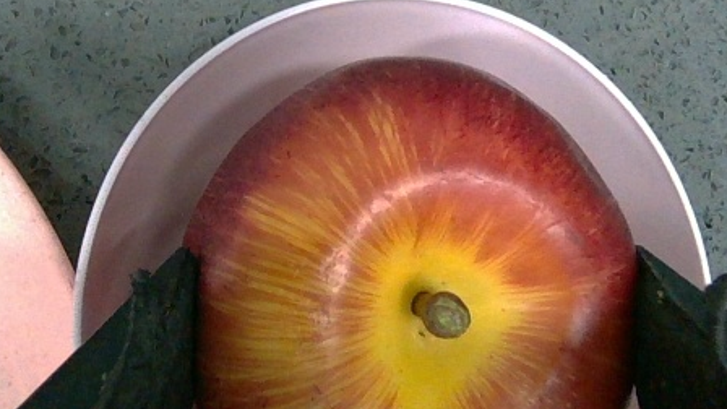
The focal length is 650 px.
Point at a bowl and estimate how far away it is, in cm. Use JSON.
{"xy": [180, 138], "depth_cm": 11.7}
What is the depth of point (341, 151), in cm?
9.0
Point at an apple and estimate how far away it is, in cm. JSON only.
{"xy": [412, 247], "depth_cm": 8.8}
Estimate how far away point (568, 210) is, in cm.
9.1
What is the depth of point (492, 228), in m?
0.089
